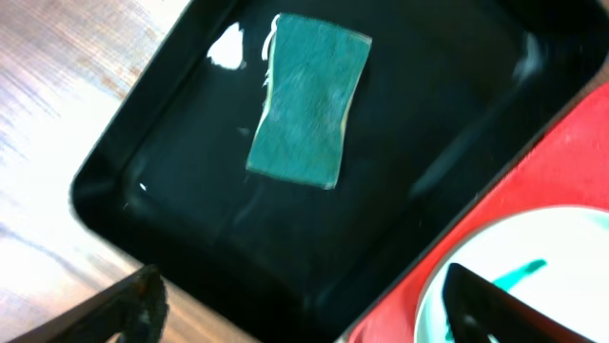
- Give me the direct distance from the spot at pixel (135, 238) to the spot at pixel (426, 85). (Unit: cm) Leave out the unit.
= 21.7
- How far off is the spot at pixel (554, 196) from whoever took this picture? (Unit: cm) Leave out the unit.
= 21.9
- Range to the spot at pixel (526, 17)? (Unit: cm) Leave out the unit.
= 18.5
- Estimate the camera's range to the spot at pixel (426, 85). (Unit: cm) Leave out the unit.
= 20.1
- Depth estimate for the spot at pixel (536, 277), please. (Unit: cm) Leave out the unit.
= 23.2
